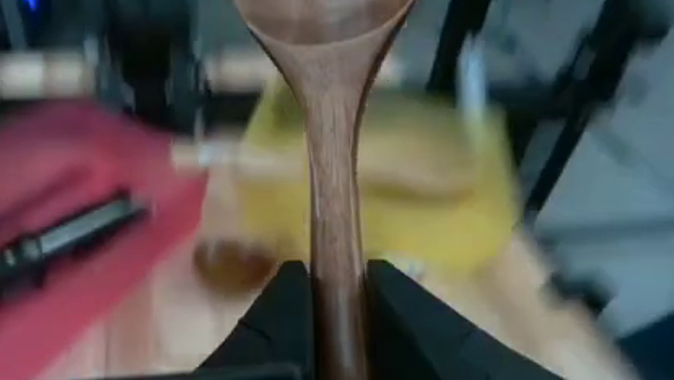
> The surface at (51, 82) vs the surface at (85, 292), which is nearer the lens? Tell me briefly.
Looks like the surface at (85, 292).
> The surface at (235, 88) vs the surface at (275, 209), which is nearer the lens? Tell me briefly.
Looks like the surface at (275, 209).
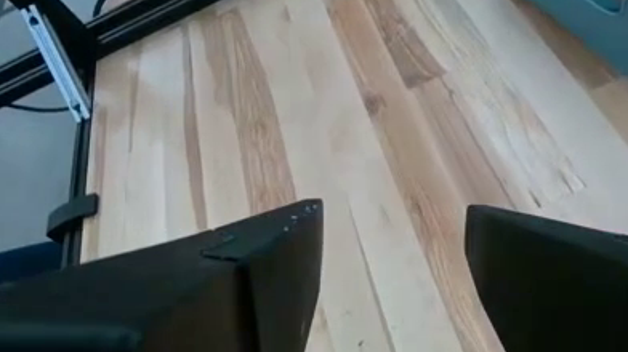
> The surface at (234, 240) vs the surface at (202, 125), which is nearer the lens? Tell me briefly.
Looks like the surface at (234, 240).
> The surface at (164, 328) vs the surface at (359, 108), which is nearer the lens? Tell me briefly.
Looks like the surface at (164, 328).
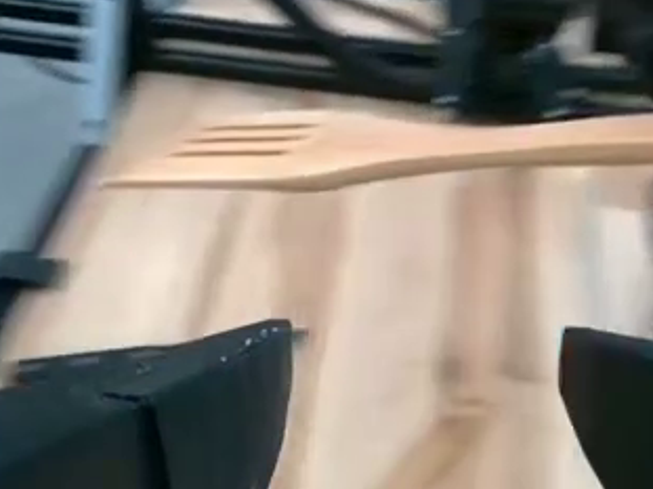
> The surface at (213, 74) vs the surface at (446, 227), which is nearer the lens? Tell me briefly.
Looks like the surface at (446, 227).
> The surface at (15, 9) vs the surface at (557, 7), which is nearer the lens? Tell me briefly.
Looks like the surface at (557, 7).
